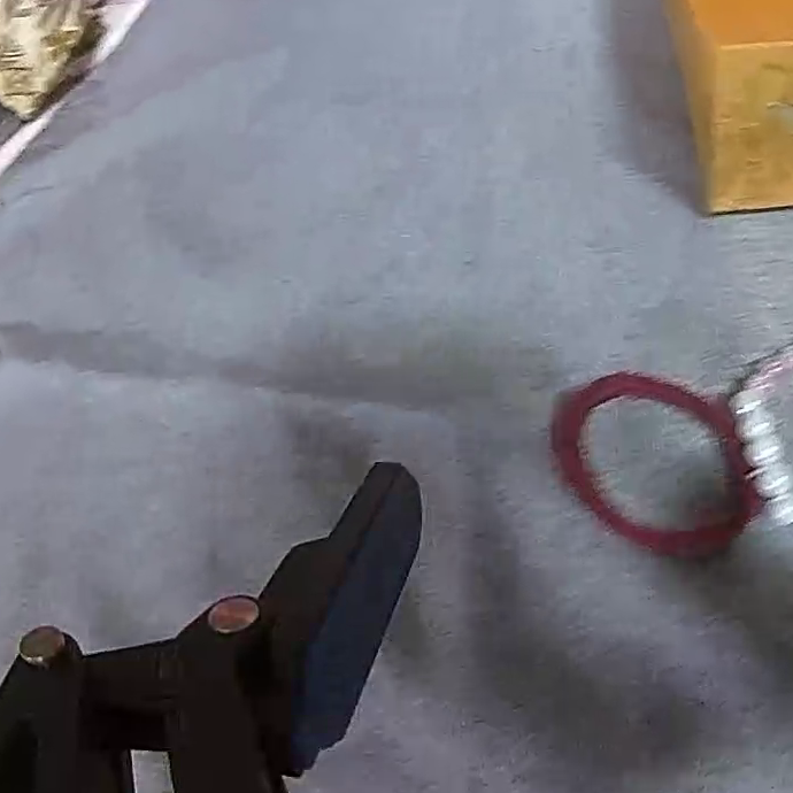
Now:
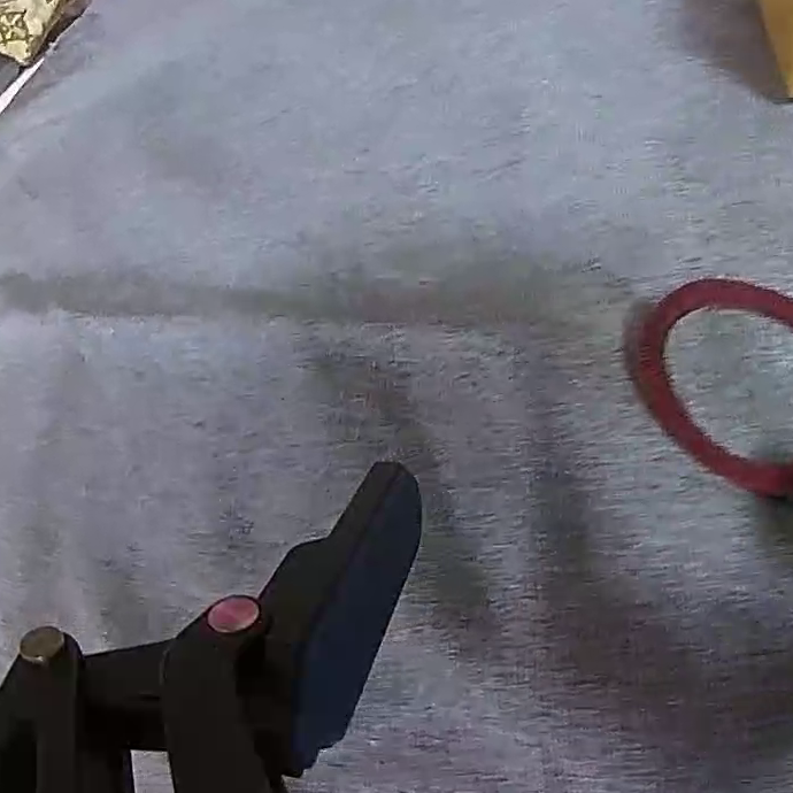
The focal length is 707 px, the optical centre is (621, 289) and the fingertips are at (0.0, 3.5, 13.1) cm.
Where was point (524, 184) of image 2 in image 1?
[480, 277]
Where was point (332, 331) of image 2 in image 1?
[305, 400]
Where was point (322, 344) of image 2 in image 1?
[295, 411]
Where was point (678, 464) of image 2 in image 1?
[592, 527]
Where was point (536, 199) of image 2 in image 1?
[489, 291]
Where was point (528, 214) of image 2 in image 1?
[481, 304]
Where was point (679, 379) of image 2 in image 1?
[595, 457]
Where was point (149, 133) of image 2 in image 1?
[147, 203]
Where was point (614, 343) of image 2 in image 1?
[543, 423]
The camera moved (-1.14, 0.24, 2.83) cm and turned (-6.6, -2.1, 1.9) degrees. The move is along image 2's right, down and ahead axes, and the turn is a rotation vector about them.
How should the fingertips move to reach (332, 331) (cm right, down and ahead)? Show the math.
In image 1: (305, 400)
Lens distortion: too large to triangulate
Estimated depth ~ 17.4 cm
Right of the camera ~ -7.6 cm
Down from the camera ~ 1.1 cm
Offset = (right, down, depth) - fingertips = (-7.6, 1.1, 17.4) - (0.0, 3.5, 13.1) = (-7.6, -2.4, 4.3) cm
Would the fingertips close on that exact spot? no
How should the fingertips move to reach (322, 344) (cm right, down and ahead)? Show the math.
In image 1: (295, 411)
Lens distortion: too large to triangulate
Estimated depth ~ 17.2 cm
Right of the camera ~ -7.8 cm
Down from the camera ~ 1.4 cm
Offset = (right, down, depth) - fingertips = (-7.8, 1.4, 17.2) - (0.0, 3.5, 13.1) = (-7.8, -2.1, 4.1) cm
Would the fingertips close on that exact spot? no
